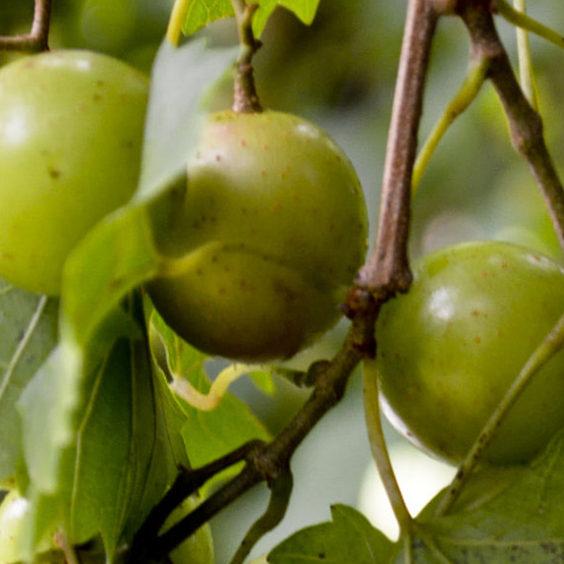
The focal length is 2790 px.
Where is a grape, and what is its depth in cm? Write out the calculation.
Position in the image: (261, 239)
Edge pixels: (232, 360), (290, 114)
Size in the image = sqrt((290 - 232)^2 + (360 - 114)^2) = 253 px
Real size ≈ 2.5 cm
Distance from the camera = focal length * real size / size in the image = 2790 * 2.5 / 253 = 27.6 cm
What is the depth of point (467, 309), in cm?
27.9
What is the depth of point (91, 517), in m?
0.28
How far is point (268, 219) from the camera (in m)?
0.27
